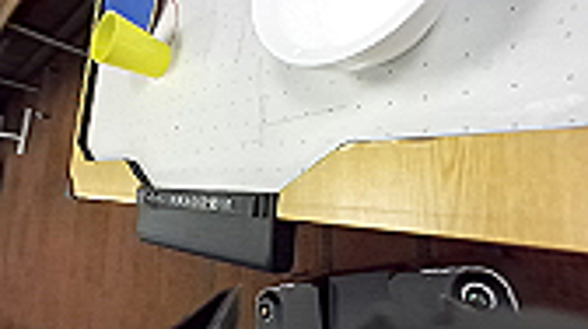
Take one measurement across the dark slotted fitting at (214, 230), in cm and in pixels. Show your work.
Actual size ≈ 6.5 cm
Edges: (214, 258), (216, 195)
Size in pixels = √((216 − 214)² + (258 − 195)²) = 63 px
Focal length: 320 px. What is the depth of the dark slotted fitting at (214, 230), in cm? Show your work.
Depth = focal length × actual size ÷ size in pixels = 320 × 6.5 ÷ 63 = 33.0 cm
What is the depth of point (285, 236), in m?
0.27
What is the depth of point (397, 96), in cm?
21.7
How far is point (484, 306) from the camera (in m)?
0.53
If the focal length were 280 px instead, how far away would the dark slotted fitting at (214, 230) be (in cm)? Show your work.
Depth = focal length × actual size ÷ size in pixels = 280 × 6.5 ÷ 63 = 28.9 cm
